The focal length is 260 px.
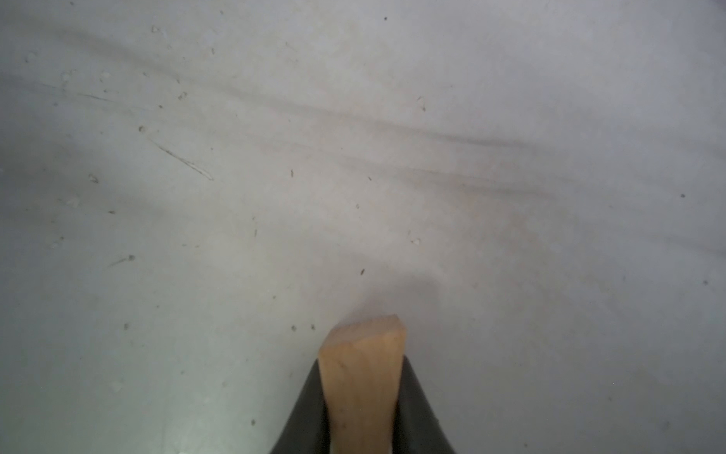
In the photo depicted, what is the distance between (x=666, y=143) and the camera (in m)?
0.138

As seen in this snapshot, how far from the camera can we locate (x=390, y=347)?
0.265 ft

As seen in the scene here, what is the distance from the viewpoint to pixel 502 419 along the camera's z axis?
4.02 inches

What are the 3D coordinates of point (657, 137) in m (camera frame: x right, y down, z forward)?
(0.154, -0.043, 0.138)

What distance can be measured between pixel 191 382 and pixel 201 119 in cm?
9.8

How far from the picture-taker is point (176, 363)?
0.306 feet

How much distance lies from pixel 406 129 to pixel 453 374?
100 millimetres

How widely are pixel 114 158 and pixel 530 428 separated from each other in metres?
0.194

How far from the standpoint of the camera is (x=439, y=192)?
118 mm

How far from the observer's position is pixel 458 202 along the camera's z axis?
0.118m

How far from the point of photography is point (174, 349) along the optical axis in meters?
0.094

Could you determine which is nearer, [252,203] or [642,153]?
[252,203]

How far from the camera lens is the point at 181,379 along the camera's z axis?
9.3 cm

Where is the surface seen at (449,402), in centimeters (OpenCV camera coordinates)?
(3.3, 6.3, 10.1)

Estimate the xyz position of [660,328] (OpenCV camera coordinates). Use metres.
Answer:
(0.130, 0.041, 0.117)

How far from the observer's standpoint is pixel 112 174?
4.09 inches

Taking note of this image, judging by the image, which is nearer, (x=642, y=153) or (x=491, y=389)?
(x=491, y=389)

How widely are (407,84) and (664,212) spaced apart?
13.7 centimetres

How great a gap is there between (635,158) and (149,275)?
0.746ft

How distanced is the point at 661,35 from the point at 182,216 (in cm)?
27.3
